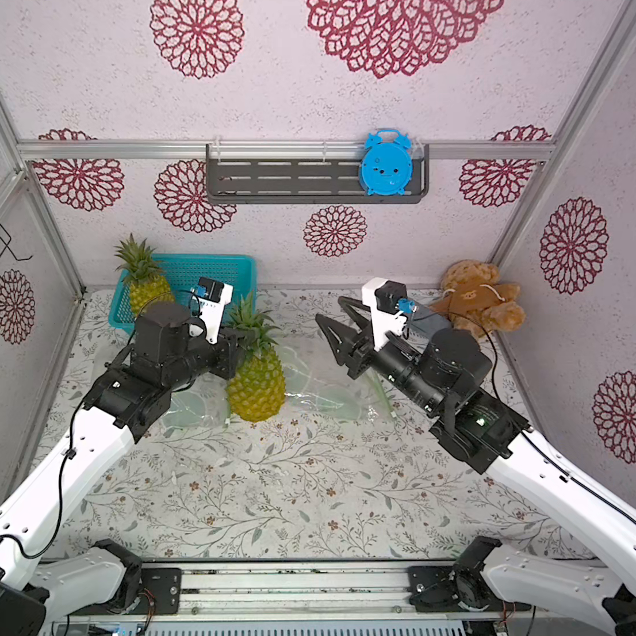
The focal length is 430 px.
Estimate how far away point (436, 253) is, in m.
1.199
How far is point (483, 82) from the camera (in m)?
0.859
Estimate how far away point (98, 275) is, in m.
1.238
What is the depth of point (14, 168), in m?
0.958
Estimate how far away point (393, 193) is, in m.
0.914
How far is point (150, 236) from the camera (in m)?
1.138
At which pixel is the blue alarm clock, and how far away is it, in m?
(387, 165), 0.902 m
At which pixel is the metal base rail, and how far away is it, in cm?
(381, 592), 76.9 cm
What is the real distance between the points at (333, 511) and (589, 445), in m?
0.551
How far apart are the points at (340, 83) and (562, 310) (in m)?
0.701
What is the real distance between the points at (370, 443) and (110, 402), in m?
0.624
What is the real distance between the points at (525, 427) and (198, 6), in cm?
84.4
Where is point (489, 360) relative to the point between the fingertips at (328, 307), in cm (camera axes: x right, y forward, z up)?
15.5, -16.1, -6.8
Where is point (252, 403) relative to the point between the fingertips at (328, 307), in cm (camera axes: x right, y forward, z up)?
-11.5, 12.4, -16.5
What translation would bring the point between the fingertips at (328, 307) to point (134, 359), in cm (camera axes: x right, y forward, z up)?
-26.1, -9.1, -7.1
